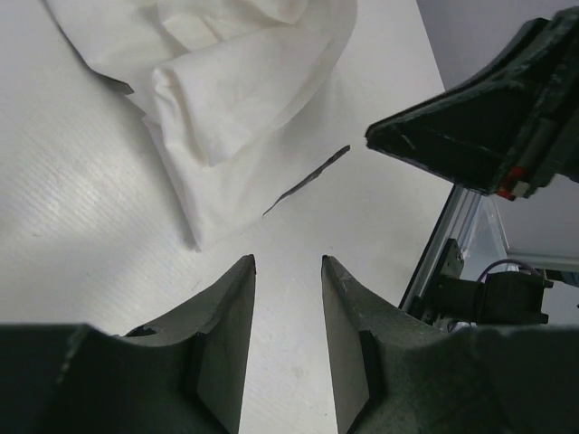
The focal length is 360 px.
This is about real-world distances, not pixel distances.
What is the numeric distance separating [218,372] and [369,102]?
15.78 inches

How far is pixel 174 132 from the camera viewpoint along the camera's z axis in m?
0.23

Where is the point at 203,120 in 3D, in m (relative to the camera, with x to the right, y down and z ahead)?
(-0.056, -0.065, 0.224)

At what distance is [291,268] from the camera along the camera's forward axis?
339 millimetres

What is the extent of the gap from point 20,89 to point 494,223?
0.81 meters

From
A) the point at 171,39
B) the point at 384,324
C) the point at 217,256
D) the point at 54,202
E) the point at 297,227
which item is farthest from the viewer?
the point at 297,227

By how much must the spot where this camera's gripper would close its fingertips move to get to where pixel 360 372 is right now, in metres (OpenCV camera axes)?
(0.015, 0.013, -0.079)

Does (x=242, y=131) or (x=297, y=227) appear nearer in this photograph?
(x=242, y=131)

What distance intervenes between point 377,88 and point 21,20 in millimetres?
356

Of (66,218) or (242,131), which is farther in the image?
(242,131)

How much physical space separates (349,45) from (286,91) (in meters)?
0.15

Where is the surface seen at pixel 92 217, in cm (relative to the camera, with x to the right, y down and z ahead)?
(-12.1, -0.3, 21.5)

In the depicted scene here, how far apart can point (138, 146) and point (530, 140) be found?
0.773 ft

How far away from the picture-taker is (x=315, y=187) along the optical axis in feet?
1.17

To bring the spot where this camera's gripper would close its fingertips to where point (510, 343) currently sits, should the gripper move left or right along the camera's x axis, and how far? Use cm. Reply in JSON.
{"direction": "right", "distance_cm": 2.2}

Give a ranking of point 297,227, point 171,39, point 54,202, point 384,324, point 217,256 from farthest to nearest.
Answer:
point 297,227 > point 217,256 > point 171,39 > point 54,202 > point 384,324

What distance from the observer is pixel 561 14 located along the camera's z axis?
0.18 metres

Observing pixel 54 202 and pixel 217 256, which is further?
pixel 217 256

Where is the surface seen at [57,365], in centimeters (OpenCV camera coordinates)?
(-2.1, 1.3, 3.2)

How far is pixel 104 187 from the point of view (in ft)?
0.72

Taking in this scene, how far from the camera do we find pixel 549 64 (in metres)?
0.18

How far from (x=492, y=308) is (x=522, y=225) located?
0.39 m

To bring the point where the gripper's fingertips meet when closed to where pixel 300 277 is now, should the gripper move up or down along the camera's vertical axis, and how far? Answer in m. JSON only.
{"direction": "down", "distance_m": 0.036}

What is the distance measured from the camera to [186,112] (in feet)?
0.73

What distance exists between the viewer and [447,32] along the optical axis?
567 millimetres

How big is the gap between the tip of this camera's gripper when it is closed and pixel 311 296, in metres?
0.22

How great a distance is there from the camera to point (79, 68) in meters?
0.21
